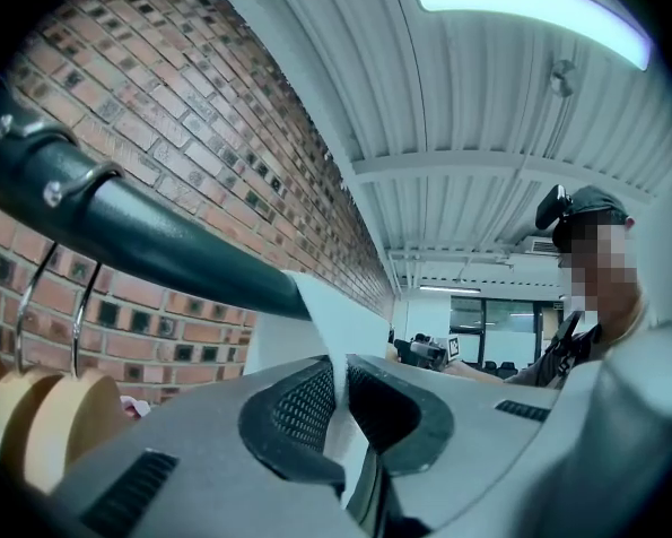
Less than 2 m from the camera: is that where the point at [408, 292] is? (yes/no) no
what depth is the point at [420, 173] at approximately 1.2 m
Find which of the point at [444, 209] and the point at [462, 296] lies farther from the camera. the point at [462, 296]
Let me check the distance from the point at [383, 197] to the point at [462, 296]. approximately 3.5 m
What's the front-to-back distance from the point at [383, 197] to the point at [385, 287], relative to the camera? approximately 1.0 m
What depth does the camera see the point at [367, 222] at? approximately 1.7 m
